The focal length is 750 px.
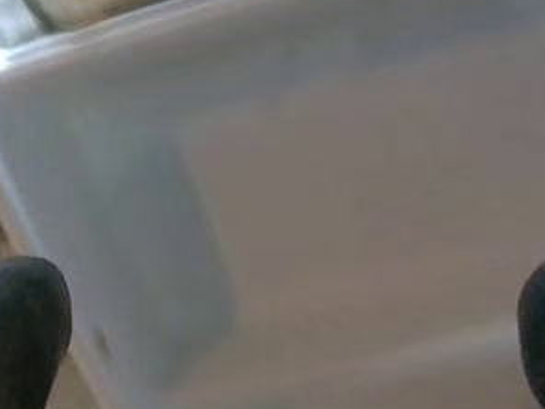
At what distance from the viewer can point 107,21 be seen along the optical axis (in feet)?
1.076

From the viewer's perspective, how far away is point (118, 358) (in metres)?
0.407

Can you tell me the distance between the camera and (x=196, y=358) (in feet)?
1.403

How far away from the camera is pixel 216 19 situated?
1.077 feet

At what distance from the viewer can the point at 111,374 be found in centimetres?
40.2

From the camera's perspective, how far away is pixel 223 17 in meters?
0.328

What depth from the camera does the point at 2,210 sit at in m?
0.349

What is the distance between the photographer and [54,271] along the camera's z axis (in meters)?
0.099

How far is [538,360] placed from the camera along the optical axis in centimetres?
10.0
